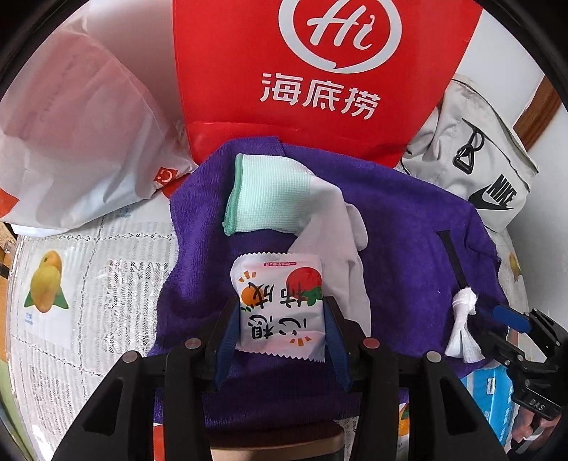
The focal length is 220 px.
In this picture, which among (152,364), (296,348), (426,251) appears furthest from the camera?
(426,251)

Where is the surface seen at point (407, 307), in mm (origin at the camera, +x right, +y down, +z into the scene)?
(116, 56, 169)

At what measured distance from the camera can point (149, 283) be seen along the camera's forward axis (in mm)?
146

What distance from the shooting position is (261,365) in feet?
0.42

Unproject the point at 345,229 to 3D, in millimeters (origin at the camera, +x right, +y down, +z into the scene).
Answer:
(42, -11, 138)

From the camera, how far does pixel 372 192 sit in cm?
20.9

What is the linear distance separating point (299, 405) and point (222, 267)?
10.0cm

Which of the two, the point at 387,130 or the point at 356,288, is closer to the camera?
the point at 356,288

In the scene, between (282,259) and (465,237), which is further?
(465,237)

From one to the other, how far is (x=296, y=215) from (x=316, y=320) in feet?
0.26

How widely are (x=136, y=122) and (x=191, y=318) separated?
6.02 inches

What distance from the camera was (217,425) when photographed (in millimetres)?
77

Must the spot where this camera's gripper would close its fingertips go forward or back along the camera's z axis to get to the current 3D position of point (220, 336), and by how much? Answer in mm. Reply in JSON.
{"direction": "back", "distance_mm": 49}

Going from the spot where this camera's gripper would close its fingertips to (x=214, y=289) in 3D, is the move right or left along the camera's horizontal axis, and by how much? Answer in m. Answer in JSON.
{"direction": "left", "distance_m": 0.040}

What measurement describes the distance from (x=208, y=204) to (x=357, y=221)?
0.378ft

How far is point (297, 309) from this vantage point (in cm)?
11.2

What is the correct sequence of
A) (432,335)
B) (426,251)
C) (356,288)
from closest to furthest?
(356,288)
(432,335)
(426,251)

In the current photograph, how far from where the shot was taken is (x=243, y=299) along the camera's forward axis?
11.4 centimetres

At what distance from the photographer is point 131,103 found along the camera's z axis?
11.0 cm

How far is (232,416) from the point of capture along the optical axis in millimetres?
84

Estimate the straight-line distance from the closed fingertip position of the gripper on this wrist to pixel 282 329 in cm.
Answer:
2.4

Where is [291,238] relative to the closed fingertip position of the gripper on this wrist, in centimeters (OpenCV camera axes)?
(0.9, -4.1, 4.1)

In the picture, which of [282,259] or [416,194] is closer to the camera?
[282,259]

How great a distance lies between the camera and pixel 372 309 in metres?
0.16

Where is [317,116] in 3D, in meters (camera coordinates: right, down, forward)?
(0.031, -0.108, 0.157)

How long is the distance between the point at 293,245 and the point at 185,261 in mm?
75

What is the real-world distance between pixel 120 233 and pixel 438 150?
36.0 cm
